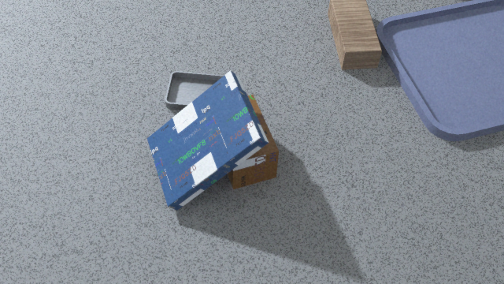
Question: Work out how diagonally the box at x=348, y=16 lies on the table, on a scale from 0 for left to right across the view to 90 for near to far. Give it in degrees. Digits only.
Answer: 85

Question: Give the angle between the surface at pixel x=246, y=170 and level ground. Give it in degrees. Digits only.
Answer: 90

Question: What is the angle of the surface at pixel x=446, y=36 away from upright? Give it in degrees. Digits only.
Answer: 90

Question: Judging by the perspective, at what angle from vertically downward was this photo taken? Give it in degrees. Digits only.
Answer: 36

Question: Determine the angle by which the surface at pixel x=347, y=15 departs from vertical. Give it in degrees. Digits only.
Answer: 90

